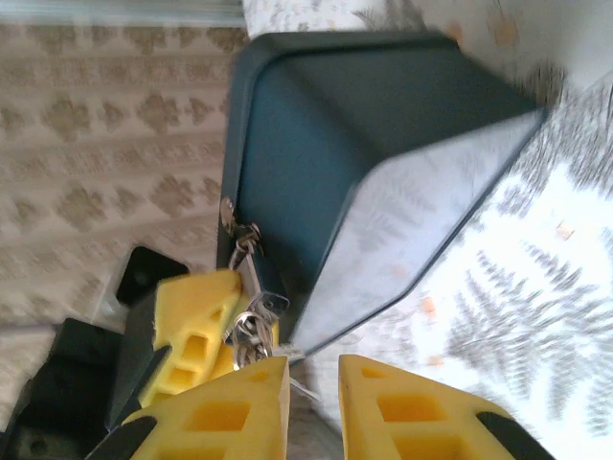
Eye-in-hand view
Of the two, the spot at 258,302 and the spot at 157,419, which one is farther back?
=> the spot at 258,302
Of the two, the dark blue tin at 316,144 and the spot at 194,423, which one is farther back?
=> the dark blue tin at 316,144
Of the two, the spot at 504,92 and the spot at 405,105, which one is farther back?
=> the spot at 504,92
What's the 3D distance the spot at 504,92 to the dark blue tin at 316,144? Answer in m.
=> 0.102 metres
